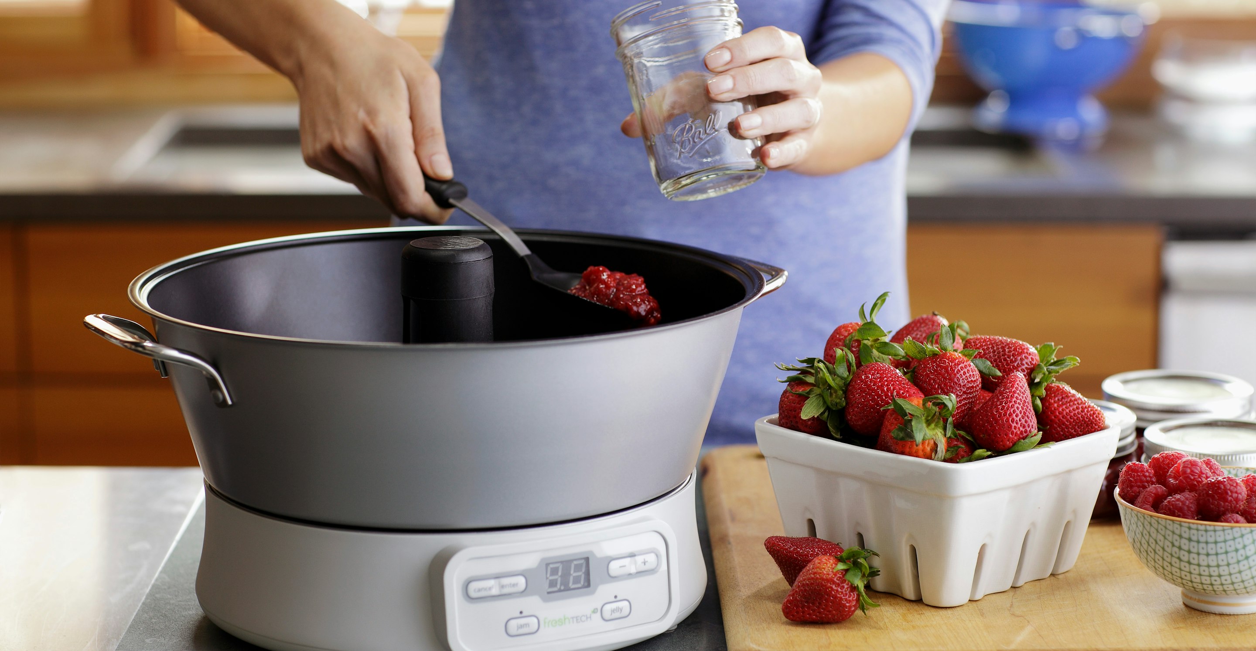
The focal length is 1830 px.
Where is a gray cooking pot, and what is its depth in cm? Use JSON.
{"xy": [437, 402], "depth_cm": 79.2}
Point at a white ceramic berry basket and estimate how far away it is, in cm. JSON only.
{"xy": [941, 510], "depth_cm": 86.9}
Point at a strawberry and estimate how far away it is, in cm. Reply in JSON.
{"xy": [946, 369], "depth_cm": 89.0}
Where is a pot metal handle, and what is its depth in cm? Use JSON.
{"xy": [156, 351], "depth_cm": 79.3}
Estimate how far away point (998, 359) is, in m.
0.929
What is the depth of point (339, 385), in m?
0.791
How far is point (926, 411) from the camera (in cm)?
86.4
